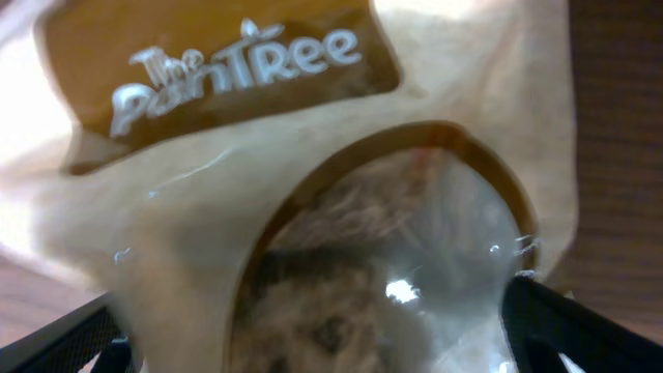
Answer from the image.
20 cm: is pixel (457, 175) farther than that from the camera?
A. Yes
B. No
B

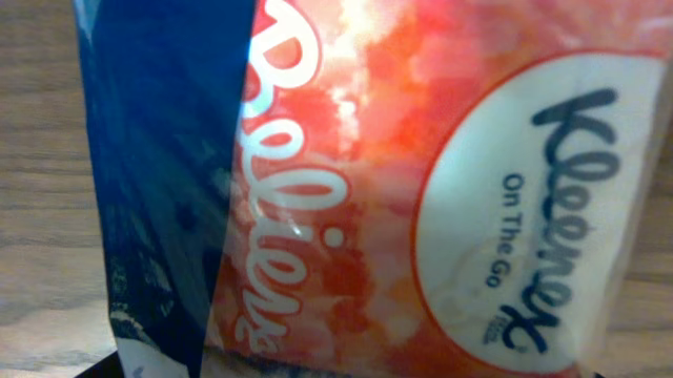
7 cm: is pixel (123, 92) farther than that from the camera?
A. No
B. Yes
B

